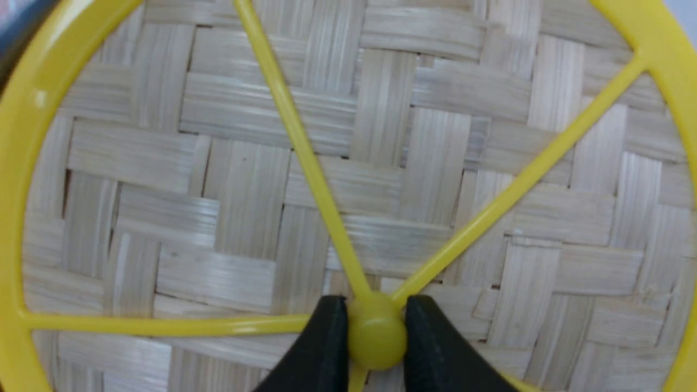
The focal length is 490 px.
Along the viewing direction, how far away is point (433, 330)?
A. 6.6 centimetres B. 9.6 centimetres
B
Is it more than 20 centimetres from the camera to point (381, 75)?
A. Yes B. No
B
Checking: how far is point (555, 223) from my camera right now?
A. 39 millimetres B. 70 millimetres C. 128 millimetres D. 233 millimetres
C
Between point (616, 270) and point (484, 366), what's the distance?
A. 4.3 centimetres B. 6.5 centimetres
B
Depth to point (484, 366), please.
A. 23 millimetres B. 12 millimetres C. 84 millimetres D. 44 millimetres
C
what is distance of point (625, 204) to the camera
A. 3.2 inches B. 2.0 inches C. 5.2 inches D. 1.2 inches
C
